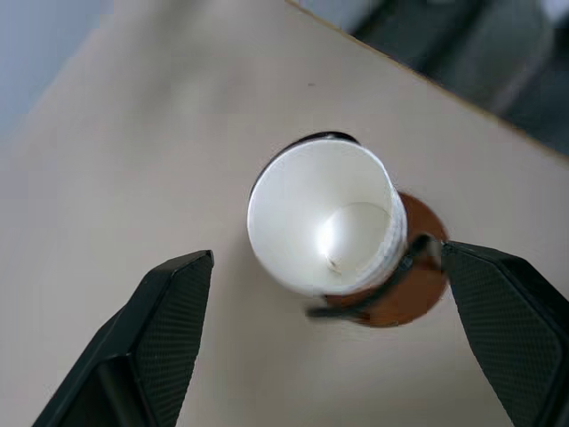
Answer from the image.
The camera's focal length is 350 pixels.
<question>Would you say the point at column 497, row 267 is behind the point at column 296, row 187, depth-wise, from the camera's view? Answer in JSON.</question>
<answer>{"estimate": false}</answer>
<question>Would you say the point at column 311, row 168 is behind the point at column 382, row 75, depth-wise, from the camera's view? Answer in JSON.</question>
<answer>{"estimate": false}</answer>
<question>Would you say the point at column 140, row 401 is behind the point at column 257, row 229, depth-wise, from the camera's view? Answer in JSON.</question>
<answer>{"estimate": false}</answer>
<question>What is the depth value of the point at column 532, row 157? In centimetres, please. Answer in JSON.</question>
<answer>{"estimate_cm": 22.6}</answer>
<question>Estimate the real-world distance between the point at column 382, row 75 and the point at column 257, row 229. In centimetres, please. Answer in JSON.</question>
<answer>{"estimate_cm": 18.0}</answer>
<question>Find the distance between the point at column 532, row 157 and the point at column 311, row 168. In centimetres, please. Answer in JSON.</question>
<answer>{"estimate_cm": 15.2}</answer>
